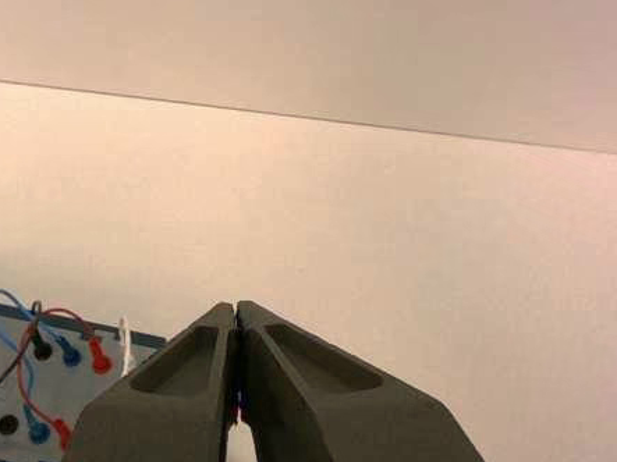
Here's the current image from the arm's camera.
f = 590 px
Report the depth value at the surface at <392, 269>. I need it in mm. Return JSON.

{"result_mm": 570}

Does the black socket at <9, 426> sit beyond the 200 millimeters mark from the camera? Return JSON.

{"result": true}

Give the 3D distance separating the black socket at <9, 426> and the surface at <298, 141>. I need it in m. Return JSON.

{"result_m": 0.44}

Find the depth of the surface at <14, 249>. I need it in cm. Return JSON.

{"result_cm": 55}

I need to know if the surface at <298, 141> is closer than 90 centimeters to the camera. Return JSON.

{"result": true}

